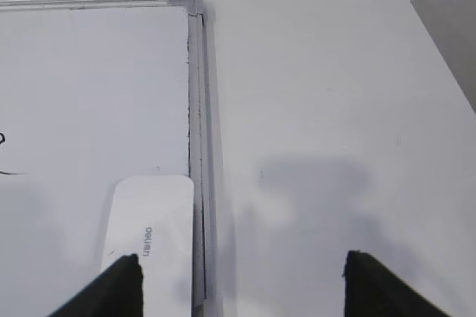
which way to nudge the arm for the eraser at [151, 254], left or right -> left
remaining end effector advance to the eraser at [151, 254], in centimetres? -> 14.7
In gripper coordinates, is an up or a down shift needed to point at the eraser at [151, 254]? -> down
